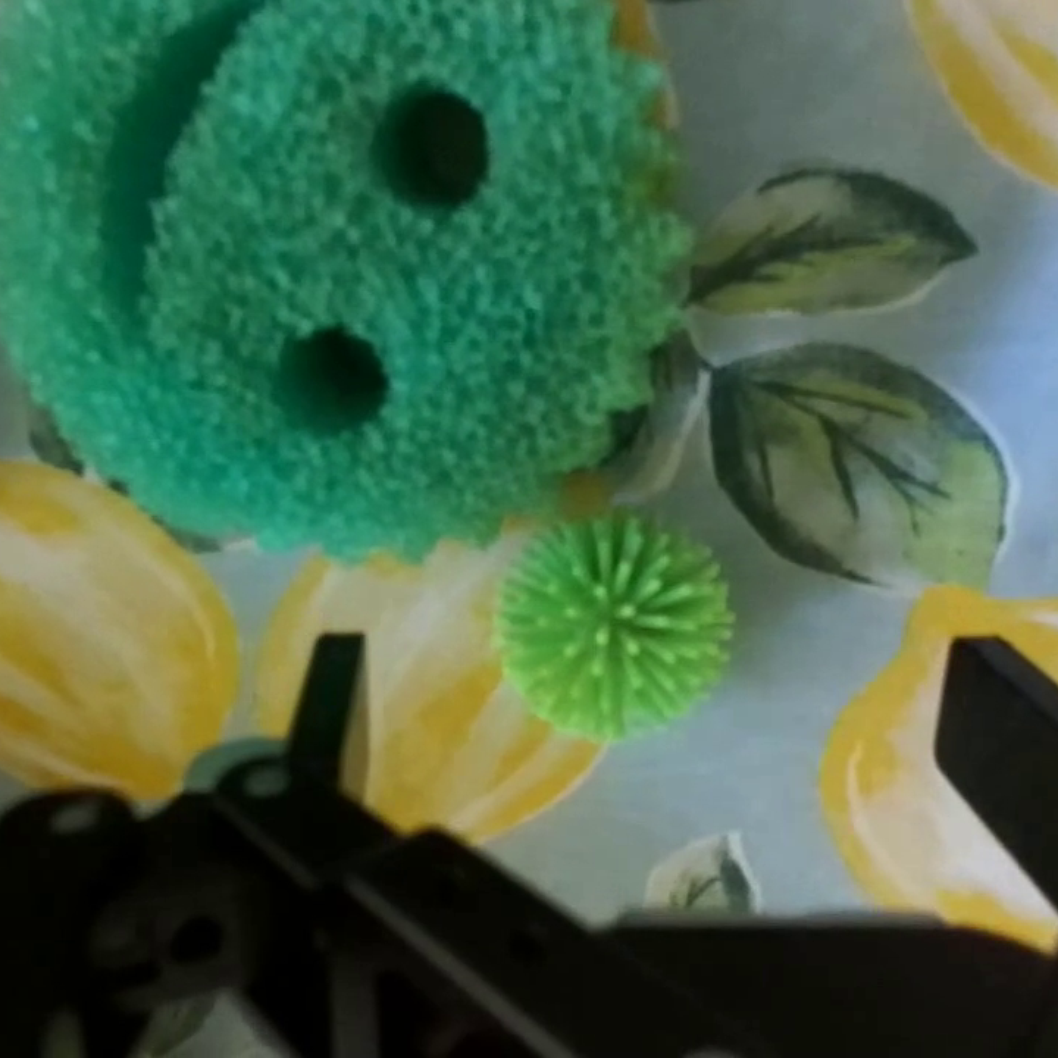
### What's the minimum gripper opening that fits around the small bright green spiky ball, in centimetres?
Roughly 4 centimetres.

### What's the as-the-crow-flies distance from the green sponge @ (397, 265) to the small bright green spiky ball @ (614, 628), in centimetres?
Roughly 7 centimetres.

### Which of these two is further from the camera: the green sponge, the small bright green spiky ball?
The small bright green spiky ball.

